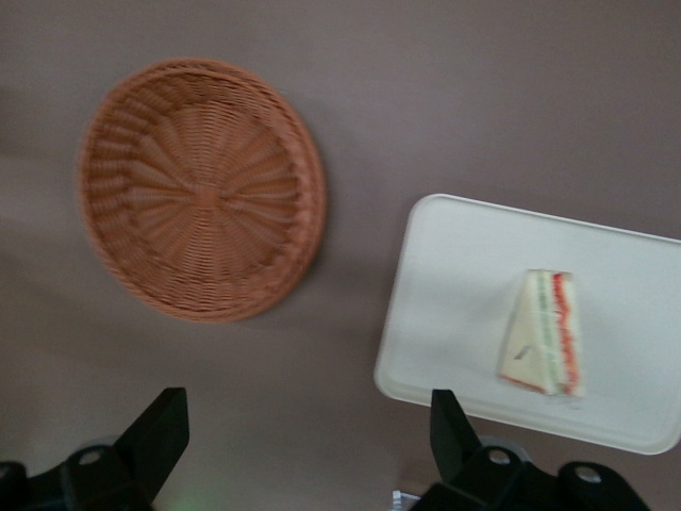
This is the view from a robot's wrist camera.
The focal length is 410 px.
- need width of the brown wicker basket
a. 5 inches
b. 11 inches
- b. 11 inches
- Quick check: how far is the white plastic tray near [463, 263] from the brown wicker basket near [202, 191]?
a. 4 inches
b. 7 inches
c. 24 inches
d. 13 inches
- d. 13 inches
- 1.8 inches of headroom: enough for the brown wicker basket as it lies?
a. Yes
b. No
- b. No
